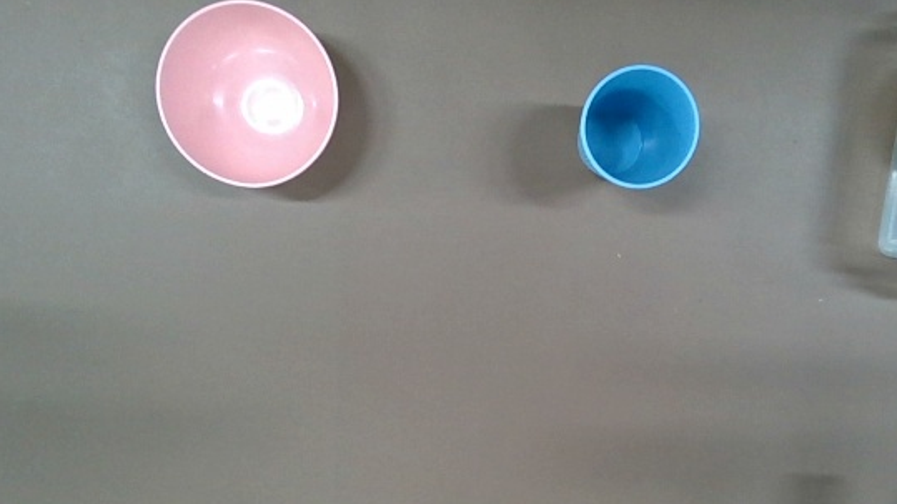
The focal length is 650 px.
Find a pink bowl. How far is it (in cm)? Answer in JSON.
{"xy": [245, 79], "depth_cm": 51.6}
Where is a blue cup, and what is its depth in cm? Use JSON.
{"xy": [638, 140], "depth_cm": 54.6}
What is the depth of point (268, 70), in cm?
51.6
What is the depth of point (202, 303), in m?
0.561
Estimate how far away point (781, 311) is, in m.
0.585
